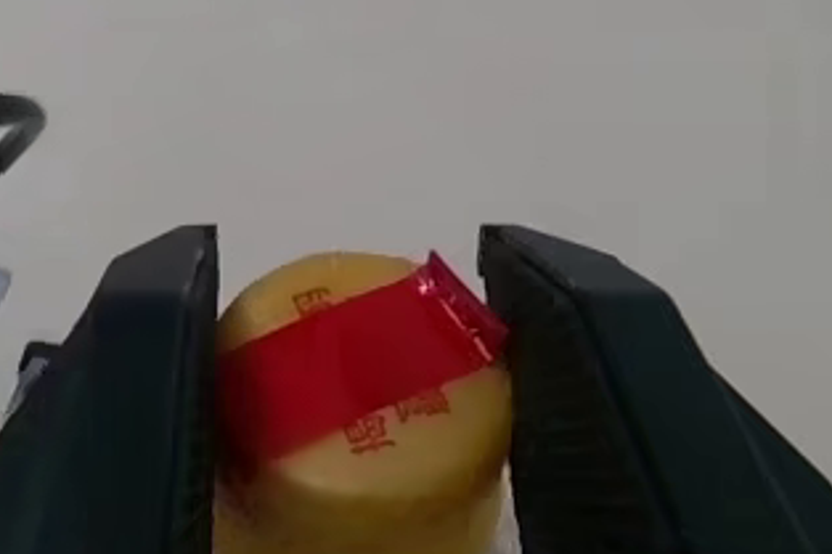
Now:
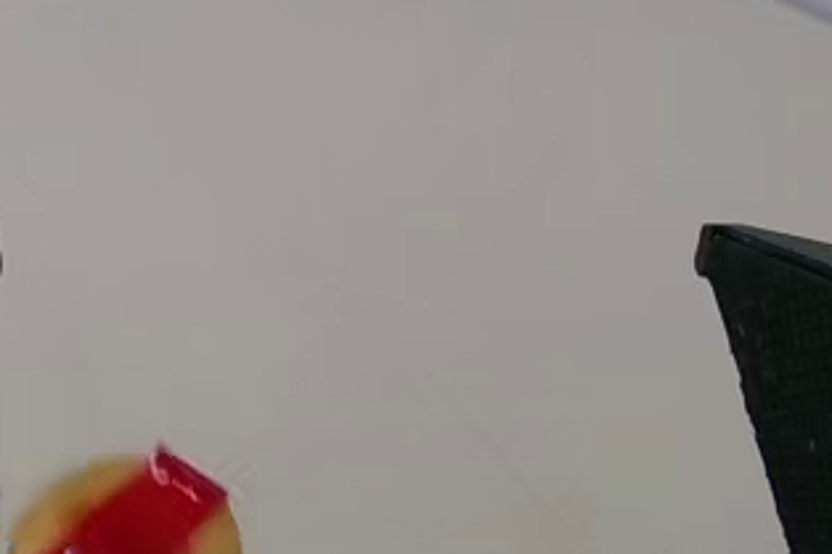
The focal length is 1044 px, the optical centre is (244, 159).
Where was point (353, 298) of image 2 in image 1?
[500, 133]
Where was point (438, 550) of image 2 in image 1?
hidden
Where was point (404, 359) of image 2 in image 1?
[558, 200]
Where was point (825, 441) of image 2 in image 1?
on the gripper
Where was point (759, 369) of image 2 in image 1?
on the gripper
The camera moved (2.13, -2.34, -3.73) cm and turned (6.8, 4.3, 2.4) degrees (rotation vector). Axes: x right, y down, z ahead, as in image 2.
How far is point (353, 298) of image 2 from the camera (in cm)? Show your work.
Same point in image 1: (500, 133)
Lens distortion: small
With the camera's turn undone = (500, 133) rotated by (-6.8, -4.3, -2.4) degrees = (420, 248)
Parallax in x = 420 - 353 = 67 px
Pixels from centre = 420 - 244 = 176 px
Depth = (focal length × move right - pixels from centre × move ahead) / parallax = (1044 × 2.13 - 176 × (-3.73)) / 67 = (2223.72 - (-656.48)) / 67 = 2880.2 / 67 = 43.0 cm
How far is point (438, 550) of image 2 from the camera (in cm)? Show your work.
Same point in image 1: hidden, so can't triangulate
Depth by eye ≈ 32.4 cm
